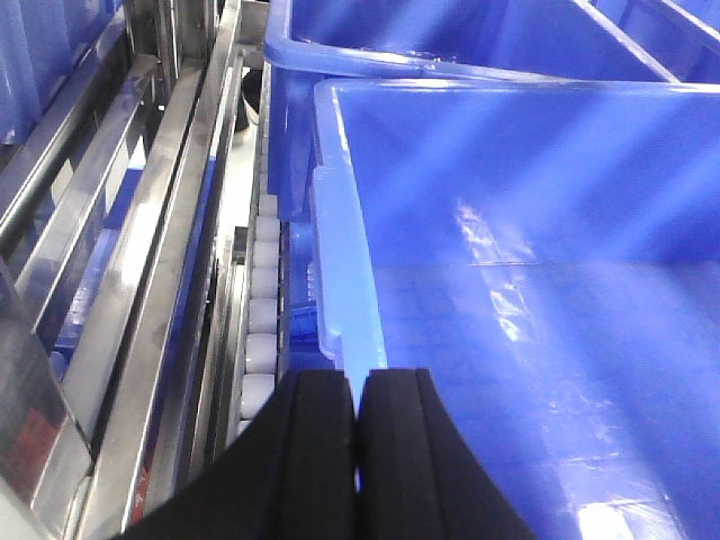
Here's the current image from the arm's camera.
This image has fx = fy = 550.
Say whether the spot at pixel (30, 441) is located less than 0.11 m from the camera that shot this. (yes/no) No.
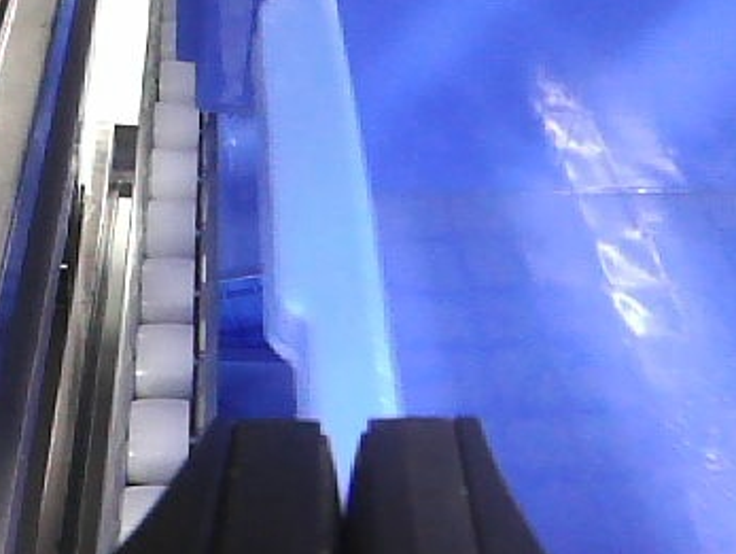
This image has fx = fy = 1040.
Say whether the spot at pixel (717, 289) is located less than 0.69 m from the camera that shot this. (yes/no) Yes.
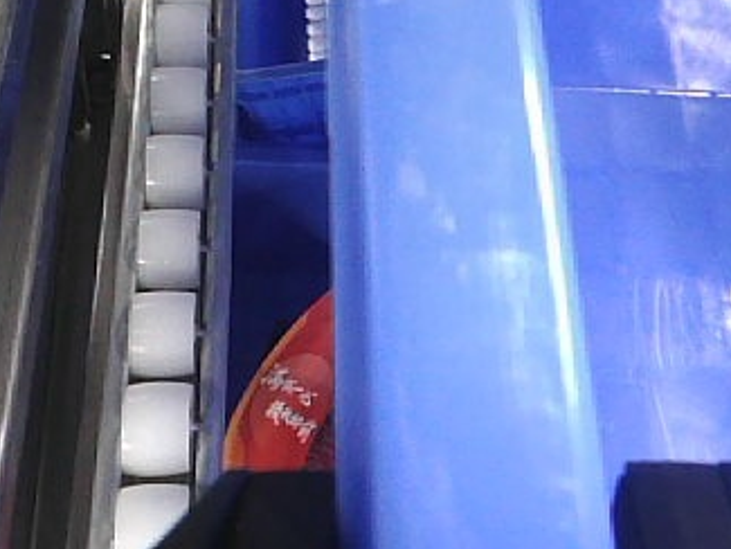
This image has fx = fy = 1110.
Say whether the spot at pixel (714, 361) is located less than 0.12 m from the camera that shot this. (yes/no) No.
